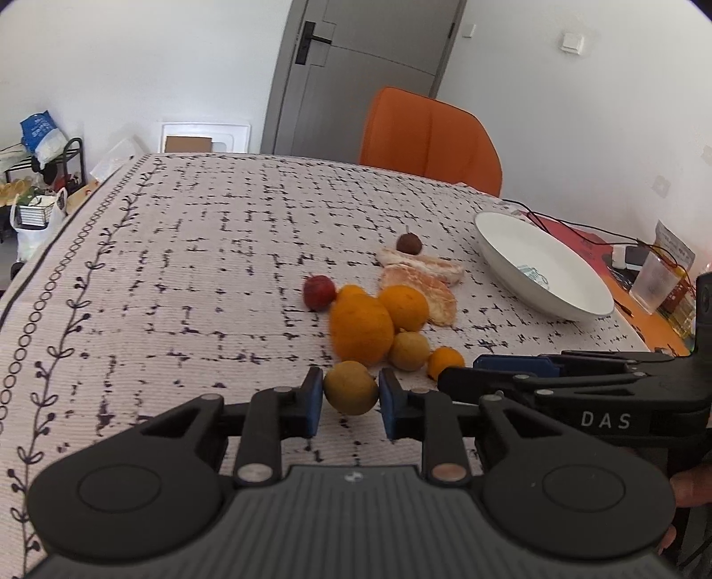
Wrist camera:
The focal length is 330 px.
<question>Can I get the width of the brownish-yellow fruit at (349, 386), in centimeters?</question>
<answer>It's about 2.3 cm across.</answer>
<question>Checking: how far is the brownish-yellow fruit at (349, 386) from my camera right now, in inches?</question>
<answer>Roughly 5.7 in from the viewpoint.</answer>
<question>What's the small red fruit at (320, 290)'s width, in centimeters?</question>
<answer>The small red fruit at (320, 290): about 2.3 cm.</answer>
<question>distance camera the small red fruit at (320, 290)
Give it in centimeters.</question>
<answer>That's 22.7 cm.</answer>
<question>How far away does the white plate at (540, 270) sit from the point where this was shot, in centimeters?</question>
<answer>39.1 cm or so.</answer>
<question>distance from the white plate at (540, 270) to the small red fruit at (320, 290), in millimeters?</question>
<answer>Just about 319 mm.</answer>
